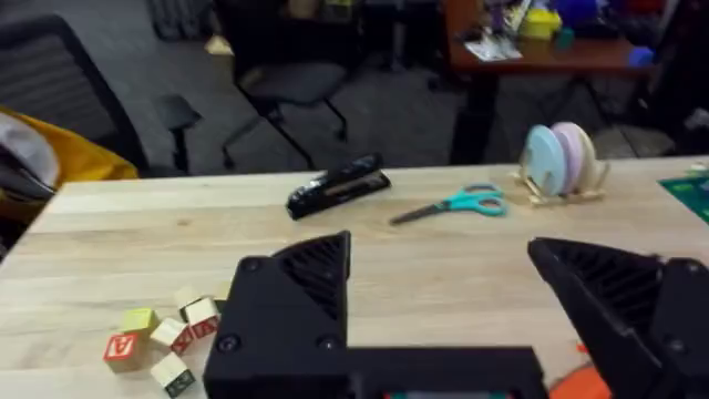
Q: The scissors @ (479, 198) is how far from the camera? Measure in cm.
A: 62.9
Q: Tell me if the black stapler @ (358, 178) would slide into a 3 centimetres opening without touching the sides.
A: No.
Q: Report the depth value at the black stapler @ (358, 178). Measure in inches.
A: 26.5
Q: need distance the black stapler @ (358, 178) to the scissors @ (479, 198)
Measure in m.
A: 0.196
